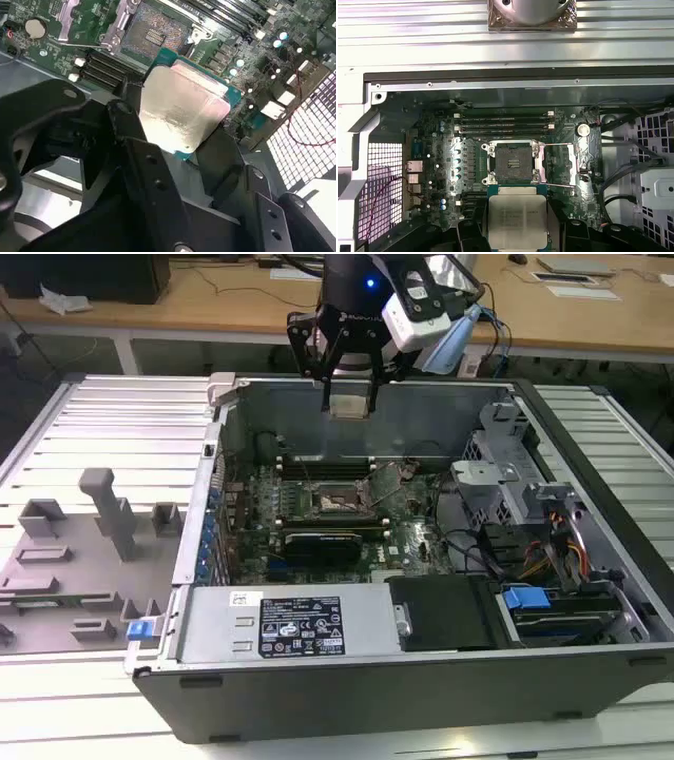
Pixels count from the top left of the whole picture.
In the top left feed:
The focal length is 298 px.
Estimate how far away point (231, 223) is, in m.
0.090
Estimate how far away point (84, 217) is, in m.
0.069
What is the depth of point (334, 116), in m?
0.265
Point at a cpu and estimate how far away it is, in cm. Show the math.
Pixel: (183, 110)
Edges: (142, 83), (215, 128)
Size in pixels = sqrt((215 - 142)^2 + (128 - 83)^2) = 86 px
True size: about 4.3 cm
Depth = focal length * true size / size in pixels = 298 * 4.3 / 86 = 14.9 cm
